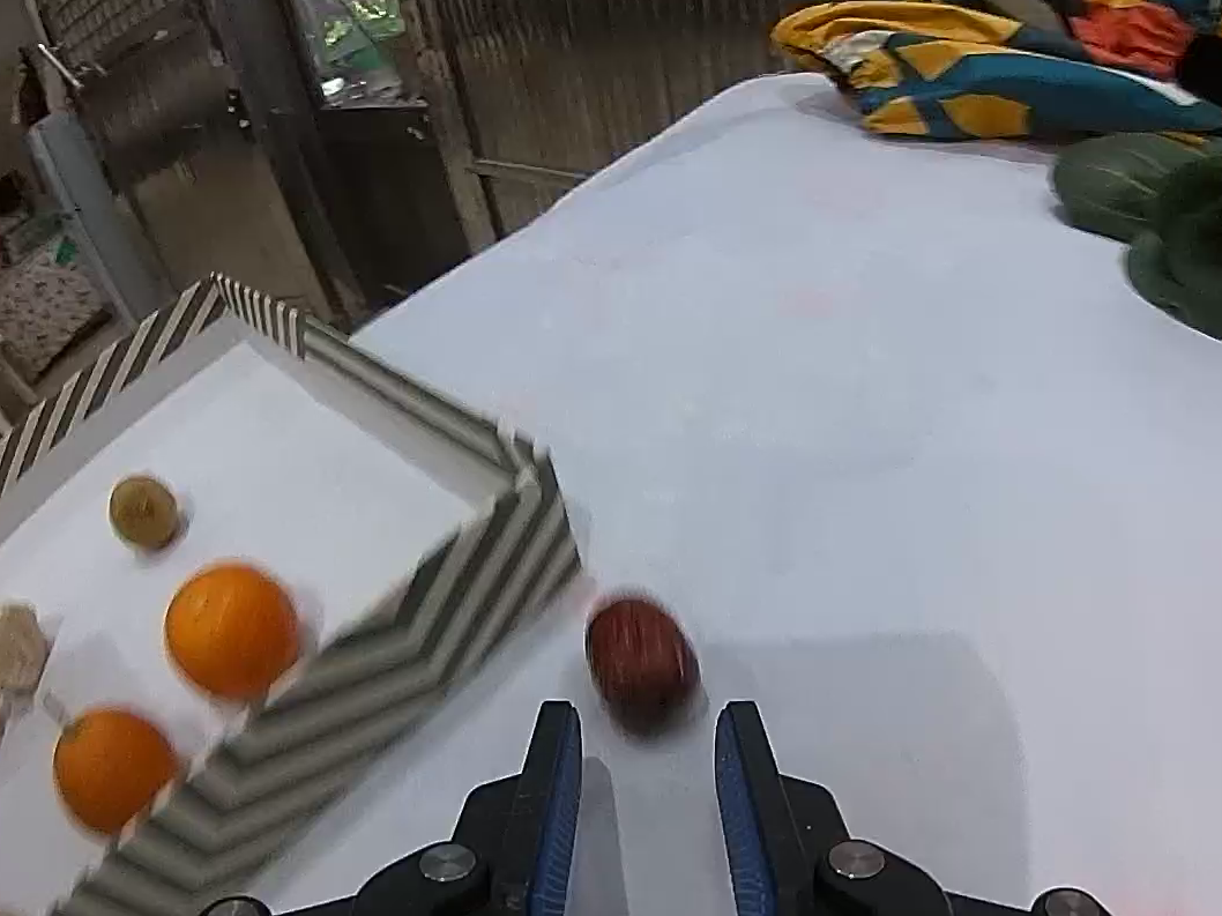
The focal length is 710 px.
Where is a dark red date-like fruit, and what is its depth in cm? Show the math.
Location: (642, 663)
Opposite edges: (594, 686), (688, 639)
Apparent span = sqrt((688 - 594)**2 + (686 - 639)**2) = 105 px
Actual span ~ 2.0 cm
Distance from the camera = focal length * actual span / apparent span = 710 * 2.0 / 105 = 13.5 cm
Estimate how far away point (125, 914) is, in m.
0.099
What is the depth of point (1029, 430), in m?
0.174
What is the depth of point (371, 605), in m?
0.120
